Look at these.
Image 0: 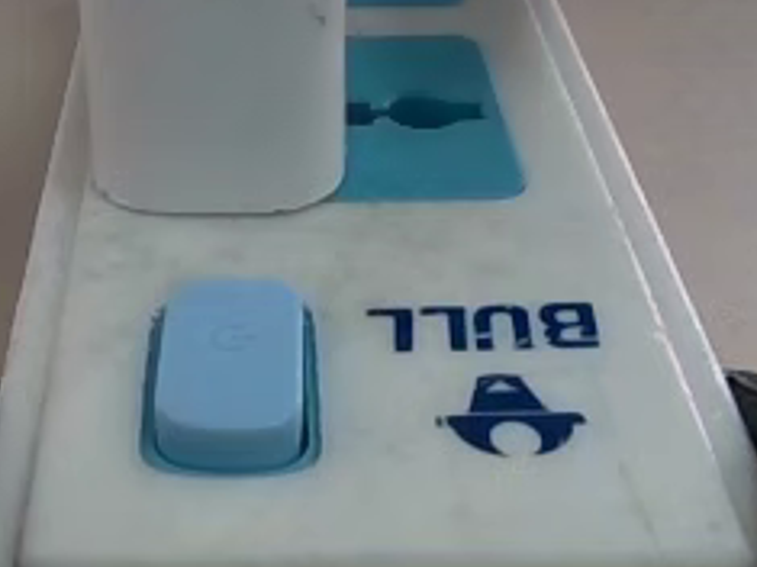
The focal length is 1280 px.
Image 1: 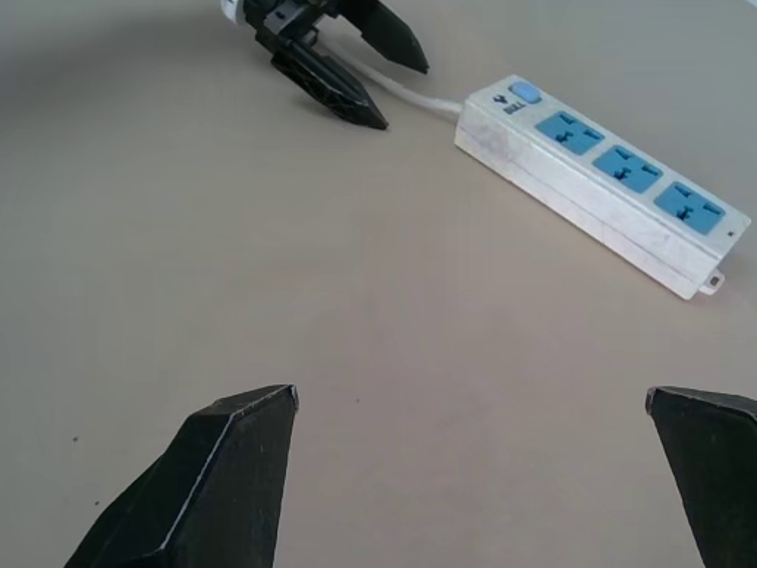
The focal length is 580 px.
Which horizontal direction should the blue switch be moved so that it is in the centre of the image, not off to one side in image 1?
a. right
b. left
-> b.
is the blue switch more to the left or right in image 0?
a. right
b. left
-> b.
